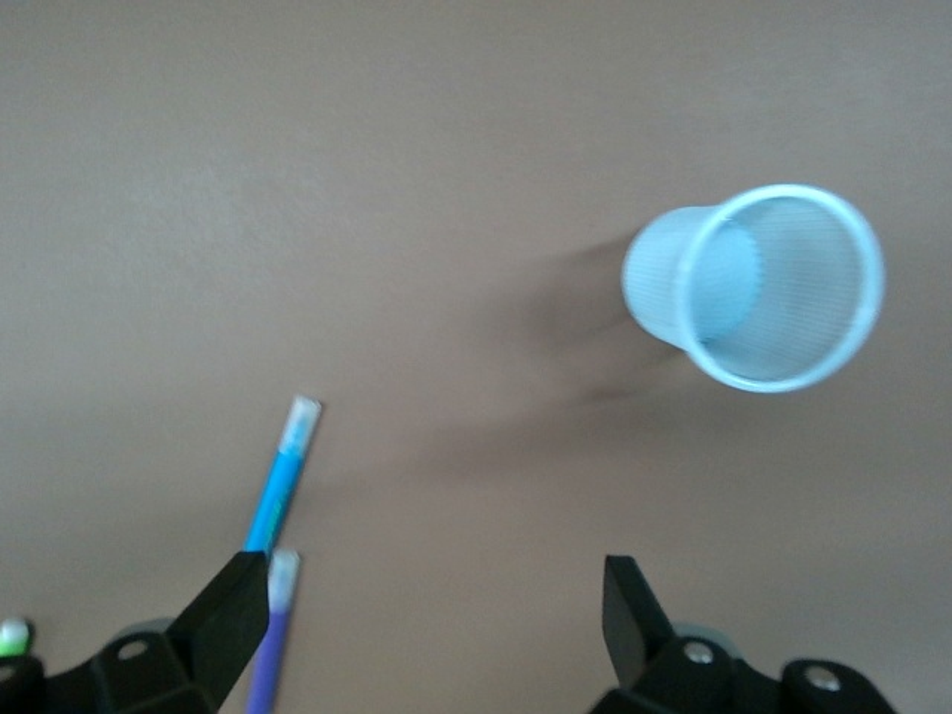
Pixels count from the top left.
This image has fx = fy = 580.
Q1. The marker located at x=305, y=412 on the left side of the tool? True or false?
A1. True.

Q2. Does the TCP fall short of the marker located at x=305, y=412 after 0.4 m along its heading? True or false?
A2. False.

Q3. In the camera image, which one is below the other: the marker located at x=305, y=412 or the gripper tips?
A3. The gripper tips.

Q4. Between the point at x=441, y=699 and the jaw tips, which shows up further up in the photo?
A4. The jaw tips.

